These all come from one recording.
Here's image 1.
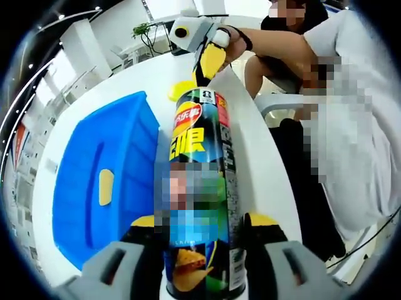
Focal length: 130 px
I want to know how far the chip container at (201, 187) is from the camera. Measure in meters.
0.081m.
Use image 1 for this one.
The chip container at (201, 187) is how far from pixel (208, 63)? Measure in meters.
0.139m.
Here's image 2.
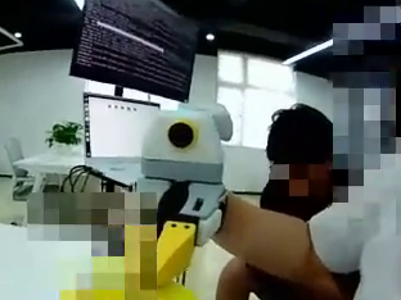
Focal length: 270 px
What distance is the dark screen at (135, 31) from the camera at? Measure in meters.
0.823m.
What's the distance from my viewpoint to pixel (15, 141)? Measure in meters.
2.270m.
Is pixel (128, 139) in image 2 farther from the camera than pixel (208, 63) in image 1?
Yes.
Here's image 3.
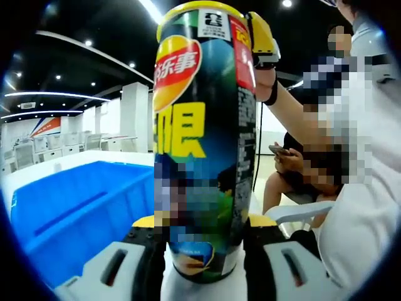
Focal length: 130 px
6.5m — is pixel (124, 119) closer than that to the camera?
Yes.
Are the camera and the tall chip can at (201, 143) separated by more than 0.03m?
Yes.
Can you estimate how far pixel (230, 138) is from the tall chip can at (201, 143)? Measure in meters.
0.013m.
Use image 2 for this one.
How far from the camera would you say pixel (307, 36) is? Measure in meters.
3.896m.
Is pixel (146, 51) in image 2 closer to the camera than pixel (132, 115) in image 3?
Yes.
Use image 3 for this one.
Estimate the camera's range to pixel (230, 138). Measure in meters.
0.057m.
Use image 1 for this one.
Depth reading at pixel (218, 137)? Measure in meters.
0.106m.
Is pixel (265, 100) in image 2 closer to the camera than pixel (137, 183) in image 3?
No.
